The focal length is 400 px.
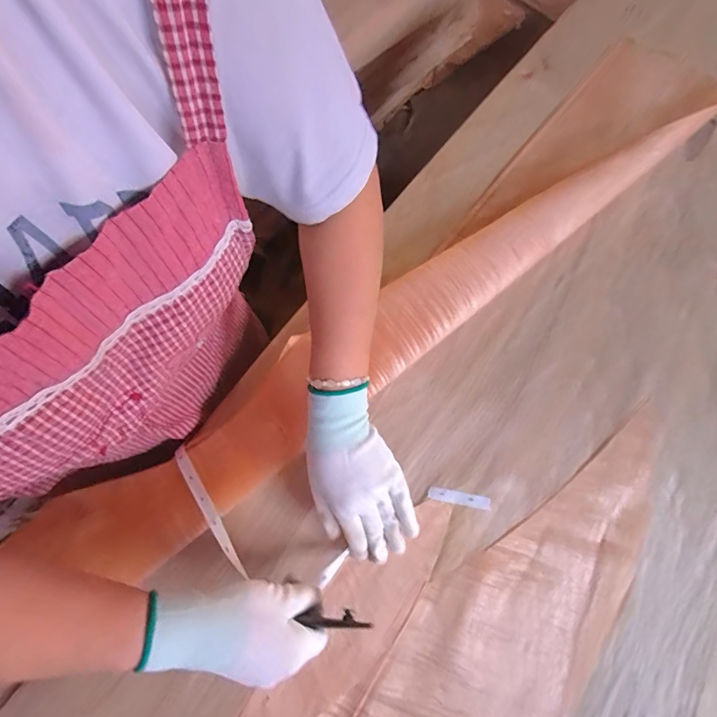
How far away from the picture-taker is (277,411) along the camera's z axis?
47.5 cm

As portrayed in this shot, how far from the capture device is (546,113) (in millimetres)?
699

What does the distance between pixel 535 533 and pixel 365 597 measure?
0.653 ft

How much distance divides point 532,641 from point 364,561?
0.189 m

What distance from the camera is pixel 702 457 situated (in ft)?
1.603

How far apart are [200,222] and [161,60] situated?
3.23 inches

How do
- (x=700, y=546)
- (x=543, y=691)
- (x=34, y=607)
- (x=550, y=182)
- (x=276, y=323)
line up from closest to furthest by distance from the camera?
(x=34, y=607) → (x=543, y=691) → (x=700, y=546) → (x=550, y=182) → (x=276, y=323)

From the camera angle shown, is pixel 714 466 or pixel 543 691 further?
pixel 714 466

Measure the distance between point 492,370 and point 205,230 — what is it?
379 millimetres

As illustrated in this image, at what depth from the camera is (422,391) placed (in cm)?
50.0

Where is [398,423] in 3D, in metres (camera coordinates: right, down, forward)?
(0.048, 0.078, 0.485)

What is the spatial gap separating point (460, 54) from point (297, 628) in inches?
91.75

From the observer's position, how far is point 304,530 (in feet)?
1.471

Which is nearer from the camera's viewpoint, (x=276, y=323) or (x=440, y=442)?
(x=440, y=442)

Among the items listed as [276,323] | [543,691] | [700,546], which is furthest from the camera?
[276,323]

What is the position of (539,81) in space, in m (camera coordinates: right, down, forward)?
(0.332, -0.509, 0.744)

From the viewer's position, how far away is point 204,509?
428 millimetres

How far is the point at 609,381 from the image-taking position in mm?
512

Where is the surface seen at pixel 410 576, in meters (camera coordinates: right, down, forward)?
(0.055, 0.232, 0.430)

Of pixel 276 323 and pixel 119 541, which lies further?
pixel 276 323

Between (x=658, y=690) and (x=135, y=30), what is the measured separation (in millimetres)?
669

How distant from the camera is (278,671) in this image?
1.036 ft

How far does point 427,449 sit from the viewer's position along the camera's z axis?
18.74 inches
